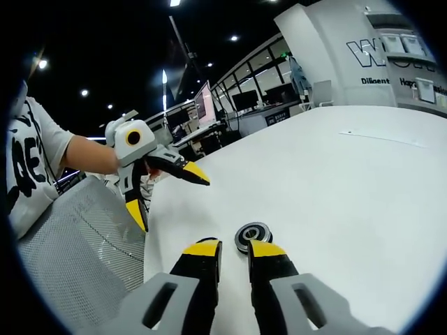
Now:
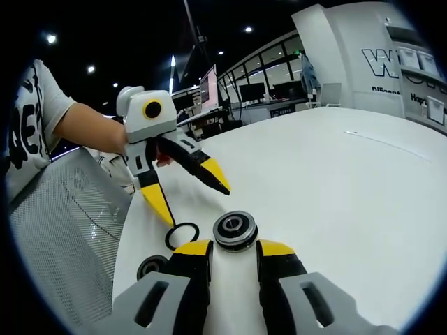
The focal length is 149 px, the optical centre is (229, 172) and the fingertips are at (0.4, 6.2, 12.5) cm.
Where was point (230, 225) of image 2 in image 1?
[248, 234]
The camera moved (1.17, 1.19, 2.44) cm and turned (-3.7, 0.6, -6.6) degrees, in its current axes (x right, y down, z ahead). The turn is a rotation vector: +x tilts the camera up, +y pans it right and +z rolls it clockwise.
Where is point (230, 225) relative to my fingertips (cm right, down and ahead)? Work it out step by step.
In image 1: (248, 234)
Lens distortion: small
With the camera's turn undone = (248, 234) rotated by (3.7, -0.6, 6.6) degrees = (239, 225)
Shift in x = 239 - 230 = 9 px, too small to triangulate
Depth ≈ 13.7 cm
Right of the camera ≈ 0.1 cm
Down from the camera ≈ 5.1 cm
Offset = (right, down, depth) - fingertips = (0.1, 5.1, 13.7) - (0.4, 6.2, 12.5) = (-0.3, -1.1, 1.2) cm
Between the fingers? maybe
